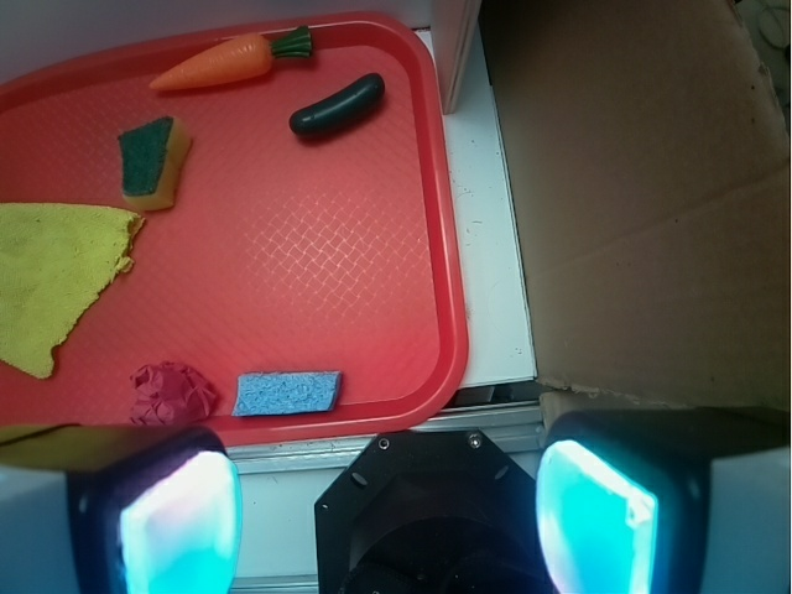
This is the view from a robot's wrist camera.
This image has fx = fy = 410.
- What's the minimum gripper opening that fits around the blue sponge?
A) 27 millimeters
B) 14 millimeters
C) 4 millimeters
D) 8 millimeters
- A
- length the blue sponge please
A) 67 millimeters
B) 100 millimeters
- A
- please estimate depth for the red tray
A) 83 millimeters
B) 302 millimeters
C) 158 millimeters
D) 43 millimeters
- B
